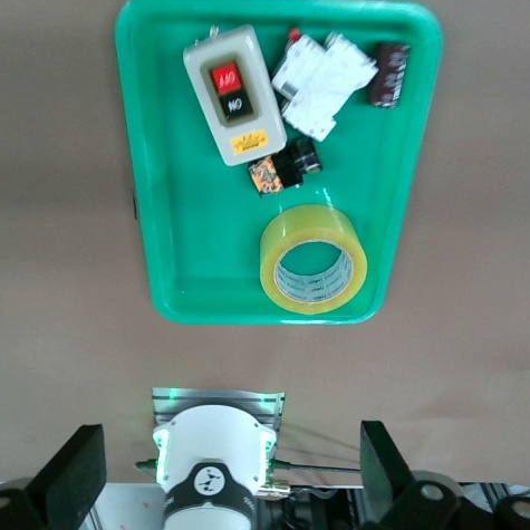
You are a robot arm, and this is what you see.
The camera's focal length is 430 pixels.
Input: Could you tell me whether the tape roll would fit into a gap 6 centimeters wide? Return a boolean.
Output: False
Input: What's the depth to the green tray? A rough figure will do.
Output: 46 centimeters
